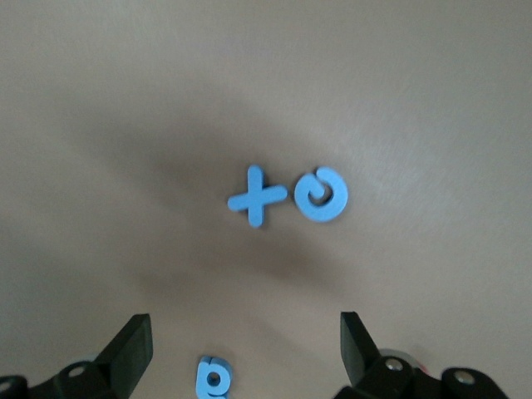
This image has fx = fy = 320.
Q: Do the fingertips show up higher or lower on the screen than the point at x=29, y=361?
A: Higher.
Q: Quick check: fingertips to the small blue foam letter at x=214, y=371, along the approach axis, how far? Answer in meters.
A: ~0.055 meters.
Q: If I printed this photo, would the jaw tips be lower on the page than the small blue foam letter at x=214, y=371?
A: No.
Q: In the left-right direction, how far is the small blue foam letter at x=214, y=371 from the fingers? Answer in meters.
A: 0.026 meters left.
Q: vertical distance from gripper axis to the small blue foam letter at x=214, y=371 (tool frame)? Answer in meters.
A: 0.068 meters down.
